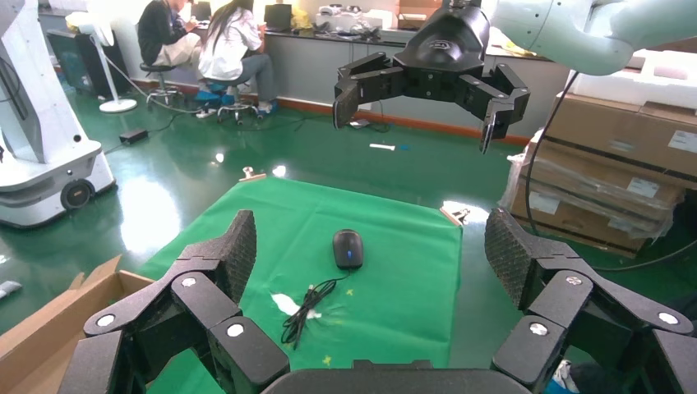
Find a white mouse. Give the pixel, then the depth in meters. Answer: Not in this picture
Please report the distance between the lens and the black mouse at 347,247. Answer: 0.69 meters
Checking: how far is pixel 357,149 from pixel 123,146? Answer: 1.72 meters
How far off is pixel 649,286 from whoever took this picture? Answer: 1.47 meters
